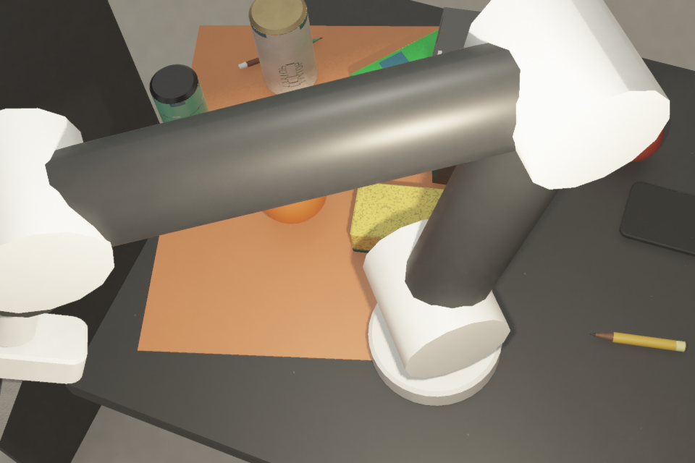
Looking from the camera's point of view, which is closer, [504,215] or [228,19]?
[504,215]

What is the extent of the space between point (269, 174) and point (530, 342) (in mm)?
447

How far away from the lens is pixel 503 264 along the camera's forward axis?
82.5 cm

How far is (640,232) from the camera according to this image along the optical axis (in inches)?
41.88

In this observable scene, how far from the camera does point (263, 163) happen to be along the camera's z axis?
676 millimetres

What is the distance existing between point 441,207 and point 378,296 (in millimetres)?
146

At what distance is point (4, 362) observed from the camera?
77.8 cm

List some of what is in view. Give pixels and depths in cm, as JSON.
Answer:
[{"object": "pen", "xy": [643, 341], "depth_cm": 100.2}]

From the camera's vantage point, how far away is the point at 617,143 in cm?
67.8

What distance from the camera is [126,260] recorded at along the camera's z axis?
6.180ft

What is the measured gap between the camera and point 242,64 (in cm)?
122.0

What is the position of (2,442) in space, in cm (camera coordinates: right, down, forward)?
(-57.7, 35.3, 165.4)

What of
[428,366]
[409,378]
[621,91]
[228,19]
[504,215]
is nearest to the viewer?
[621,91]

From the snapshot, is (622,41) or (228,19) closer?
(622,41)

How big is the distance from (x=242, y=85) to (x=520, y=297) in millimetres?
432

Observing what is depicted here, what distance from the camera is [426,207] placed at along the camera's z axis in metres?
1.062

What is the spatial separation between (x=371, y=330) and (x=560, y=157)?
1.274 ft

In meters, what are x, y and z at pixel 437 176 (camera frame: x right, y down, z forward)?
(0.101, -0.062, 1.108)
